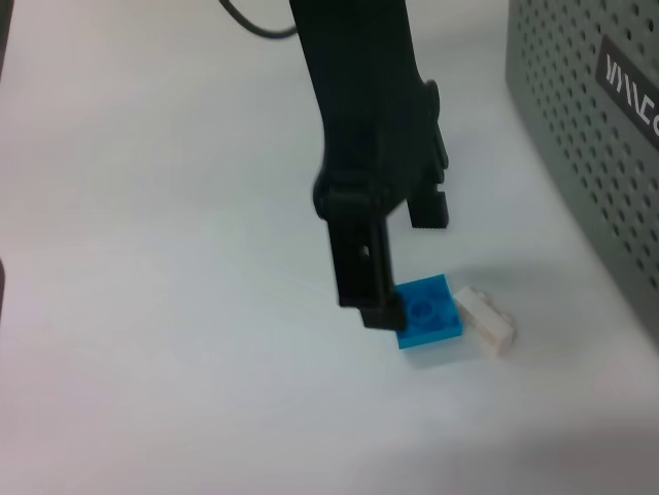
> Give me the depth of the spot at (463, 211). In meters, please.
0.350 meters
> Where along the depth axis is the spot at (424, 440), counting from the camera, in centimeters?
27.6 centimeters
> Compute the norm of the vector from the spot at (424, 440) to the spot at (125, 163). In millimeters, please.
268 millimeters
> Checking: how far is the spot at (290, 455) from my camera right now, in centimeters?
28.0 centimeters
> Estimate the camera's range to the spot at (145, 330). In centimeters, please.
33.2 centimeters
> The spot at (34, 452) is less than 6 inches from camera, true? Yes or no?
no
